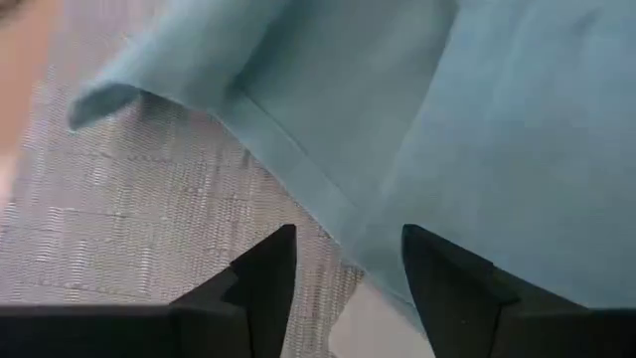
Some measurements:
From the look of it, the surface at [232, 99] is 0.136 metres from the camera.
Relative to the camera, the surface at [189, 35] sits at a depth of 0.119 metres.
The picture puts the surface at [268, 123] at a depth of 0.133 metres.
The estimated depth of the surface at [74, 120] from the camera is 0.138 metres.
A straight line from the surface at [371, 196] to the surface at [232, 99] would be 0.071 metres long.
The estimated depth of the surface at [212, 207] from the camera is 0.130 metres.
The surface at [172, 293] appears at a camera distance of 0.126 metres.
The depth at the surface at [371, 196] is 0.125 metres.
